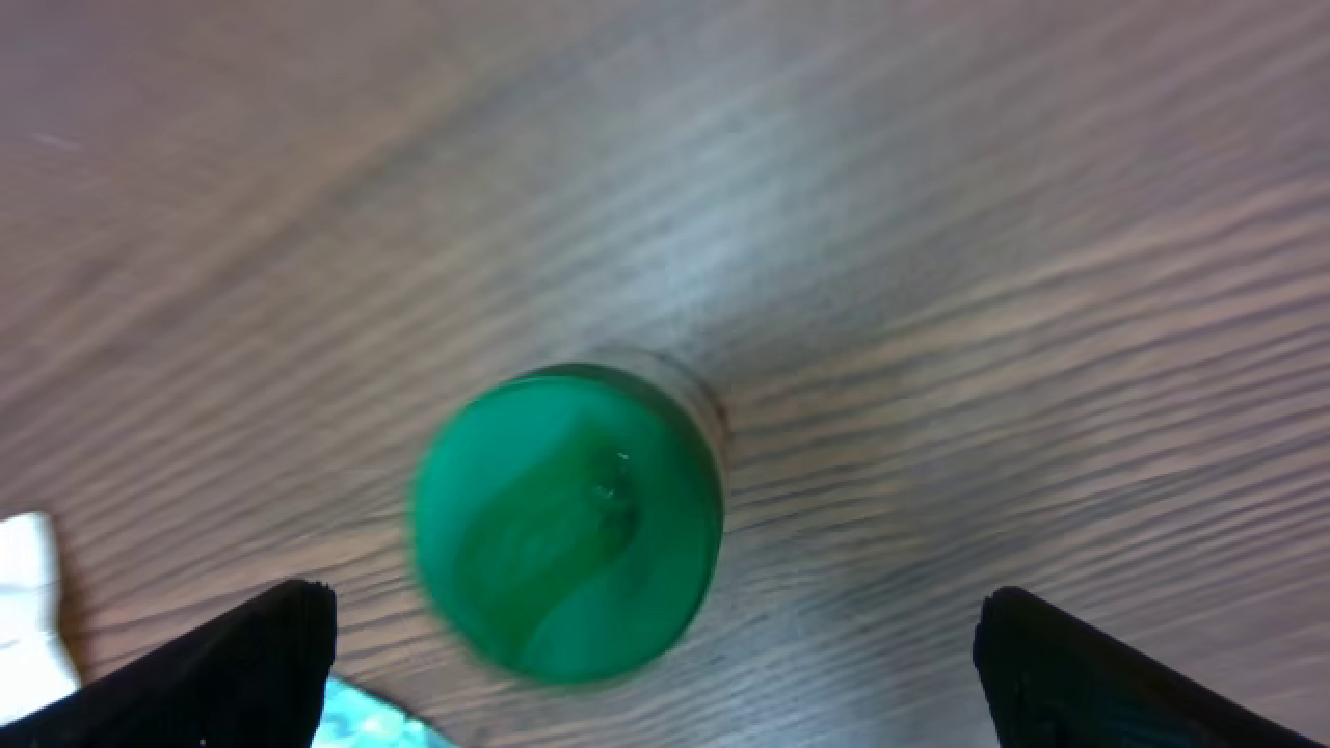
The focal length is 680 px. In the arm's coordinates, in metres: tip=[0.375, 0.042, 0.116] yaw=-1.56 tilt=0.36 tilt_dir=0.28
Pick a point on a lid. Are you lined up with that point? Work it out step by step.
Lid: pixel (566, 518)
Where the gripper would land: (677, 538)
Error right in the picture ≈ -0.022 m
Error up in the picture ≈ 0.003 m
Picture right, in the arm's axes = (cos(yaw), sin(yaw)) = (cos(-1.56), sin(-1.56)) = (0.011, -1.000)
Picture up, in the arm's axes = (-sin(yaw), cos(yaw)) = (1.000, 0.011)
Move = error right · picture right + error up · picture up = -0.022 · (0.011, -1.000) + 0.003 · (1.000, 0.011) = (0.003, 0.022) m
New position = tip + move = (0.375, 0.042) + (0.003, 0.022) = (0.378, 0.064) m
Distance to move = √(0.003² + 0.022²) = 0.022 m
Lined up (within 0.02 m)? 0.022 ≥ 0.02, so no
